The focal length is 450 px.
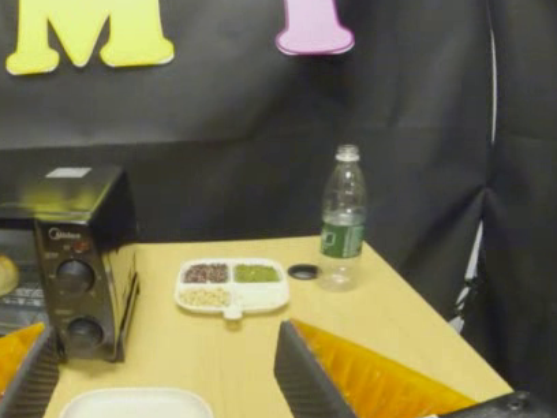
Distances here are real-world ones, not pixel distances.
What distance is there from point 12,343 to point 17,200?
0.339 metres

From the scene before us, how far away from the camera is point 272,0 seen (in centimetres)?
84.2

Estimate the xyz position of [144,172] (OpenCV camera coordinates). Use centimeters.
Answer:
(-27.5, -8.3, 87.8)

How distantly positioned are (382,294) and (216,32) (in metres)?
0.652

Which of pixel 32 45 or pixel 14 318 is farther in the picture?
pixel 32 45

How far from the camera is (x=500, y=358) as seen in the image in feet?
3.165

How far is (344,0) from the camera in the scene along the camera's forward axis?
0.855 m

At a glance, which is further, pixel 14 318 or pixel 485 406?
pixel 14 318

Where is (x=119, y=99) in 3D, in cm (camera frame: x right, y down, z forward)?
(-31.9, -25.4, 83.6)

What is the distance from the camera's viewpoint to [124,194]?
1.841 ft

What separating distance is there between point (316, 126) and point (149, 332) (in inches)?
23.68

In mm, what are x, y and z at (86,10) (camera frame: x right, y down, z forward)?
(-386, -476, 781)

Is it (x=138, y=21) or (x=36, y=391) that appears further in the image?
(x=138, y=21)

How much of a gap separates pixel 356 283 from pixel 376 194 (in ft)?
1.276

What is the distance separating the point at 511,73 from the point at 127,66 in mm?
855

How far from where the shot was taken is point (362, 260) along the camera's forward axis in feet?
2.380

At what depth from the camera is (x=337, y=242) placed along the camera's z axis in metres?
0.606

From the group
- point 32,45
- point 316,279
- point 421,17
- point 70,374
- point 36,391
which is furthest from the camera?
point 421,17

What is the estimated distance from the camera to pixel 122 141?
0.856 meters

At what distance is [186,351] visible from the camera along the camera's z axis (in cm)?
48.0

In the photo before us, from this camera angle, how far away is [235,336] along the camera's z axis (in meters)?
0.516

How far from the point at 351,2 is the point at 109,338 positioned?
2.819 feet

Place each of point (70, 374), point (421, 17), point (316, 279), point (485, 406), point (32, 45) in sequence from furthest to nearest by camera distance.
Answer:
point (421, 17), point (32, 45), point (316, 279), point (70, 374), point (485, 406)
